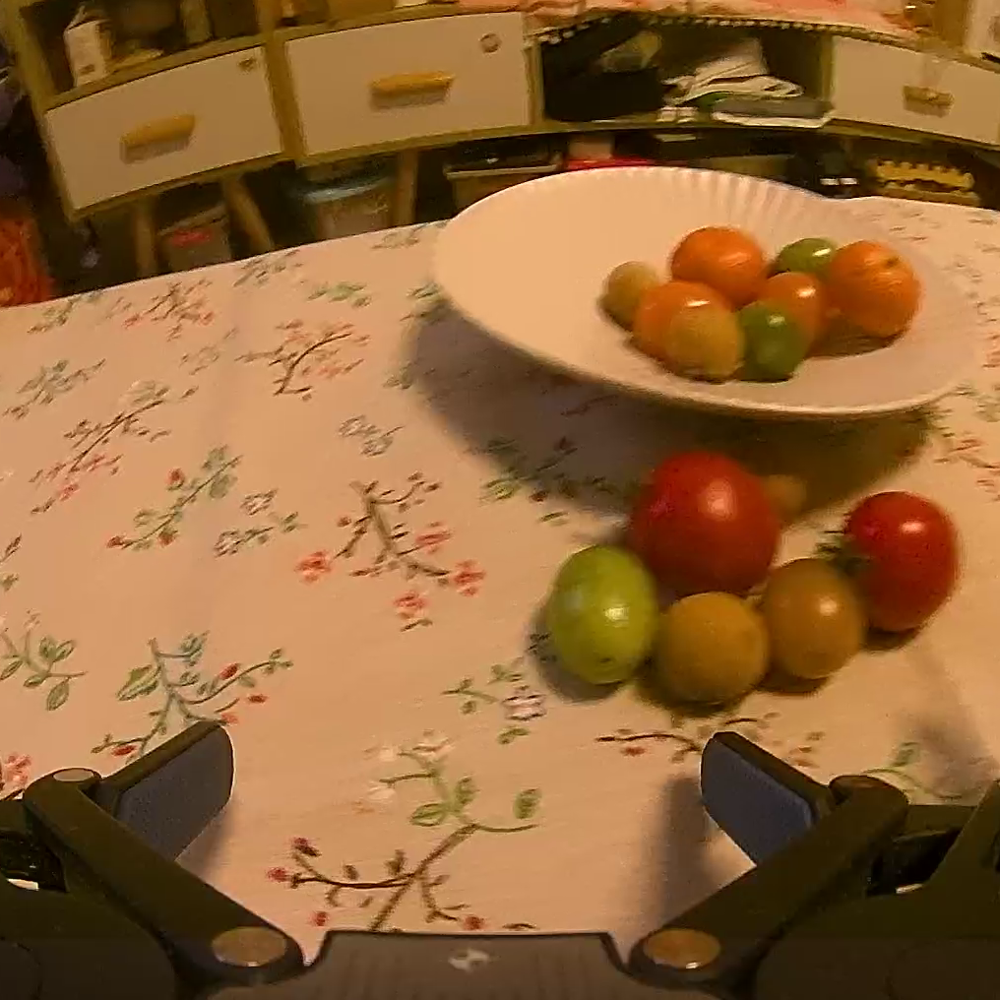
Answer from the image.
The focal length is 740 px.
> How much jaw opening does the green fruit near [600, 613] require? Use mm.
approximately 28 millimetres
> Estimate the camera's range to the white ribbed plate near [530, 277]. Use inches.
approximately 10.7 inches
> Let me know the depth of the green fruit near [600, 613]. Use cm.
approximately 16.7 centimetres
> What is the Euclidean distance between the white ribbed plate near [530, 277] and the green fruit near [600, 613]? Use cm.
approximately 16.2 centimetres
